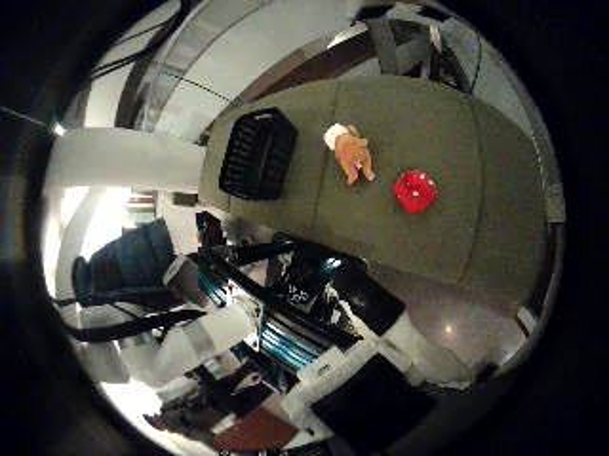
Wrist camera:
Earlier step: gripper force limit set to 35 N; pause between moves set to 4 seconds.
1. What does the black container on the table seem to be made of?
It seems to be made of plastic.
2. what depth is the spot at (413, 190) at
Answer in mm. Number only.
318
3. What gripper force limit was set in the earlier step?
The gripper force limit was set to 35 N.
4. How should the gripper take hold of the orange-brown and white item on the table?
It should close gently around the middle of the item, as it appears soft and could be squashed.
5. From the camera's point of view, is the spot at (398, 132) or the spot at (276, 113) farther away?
spot at (276, 113)
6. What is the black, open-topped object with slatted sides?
It is a basket.
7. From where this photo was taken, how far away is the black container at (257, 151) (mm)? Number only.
662
